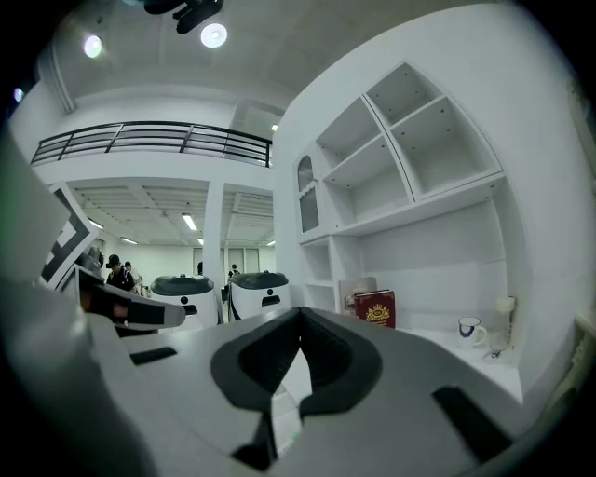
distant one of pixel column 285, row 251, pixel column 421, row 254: Pixel column 285, row 251.
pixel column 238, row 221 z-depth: 12.8 ft.
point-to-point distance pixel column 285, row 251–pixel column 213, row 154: 7.4 ft.
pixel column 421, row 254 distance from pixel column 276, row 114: 14.4 ft.
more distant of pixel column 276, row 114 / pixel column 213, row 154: Pixel column 276, row 114.
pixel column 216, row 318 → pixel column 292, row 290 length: 2.8 ft.
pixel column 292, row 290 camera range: 5.2 ft.
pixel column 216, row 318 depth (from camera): 3.2 ft.
